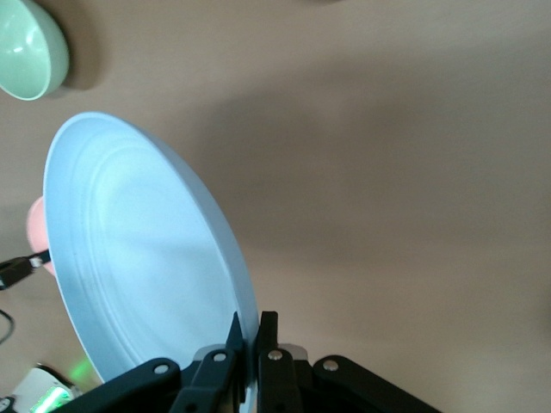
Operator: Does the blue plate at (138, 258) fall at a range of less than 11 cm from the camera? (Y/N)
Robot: N
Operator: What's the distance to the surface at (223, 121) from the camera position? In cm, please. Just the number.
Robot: 43.8
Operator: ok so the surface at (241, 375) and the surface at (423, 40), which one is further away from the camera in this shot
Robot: surface at (423, 40)
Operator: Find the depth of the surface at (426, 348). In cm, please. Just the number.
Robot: 47.4
